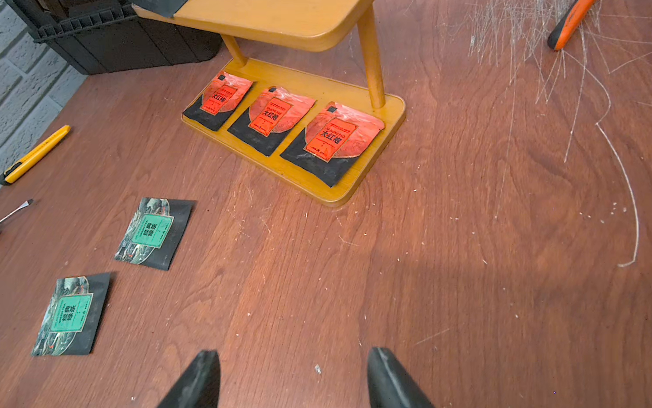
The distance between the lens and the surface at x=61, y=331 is 29.7 cm.
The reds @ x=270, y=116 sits 36.0 cm from the camera.
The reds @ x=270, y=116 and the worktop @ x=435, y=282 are 25.0 cm apart.
